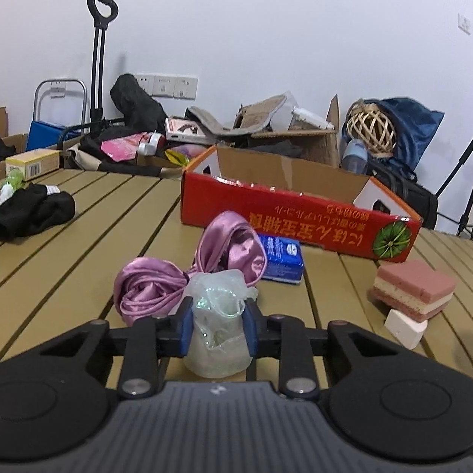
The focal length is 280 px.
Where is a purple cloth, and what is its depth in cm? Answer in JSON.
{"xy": [149, 286], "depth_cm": 19.5}
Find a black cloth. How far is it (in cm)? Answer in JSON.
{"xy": [30, 211], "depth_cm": 29.5}
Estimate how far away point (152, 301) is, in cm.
18.9
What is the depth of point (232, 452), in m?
0.040
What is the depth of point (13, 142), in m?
1.010
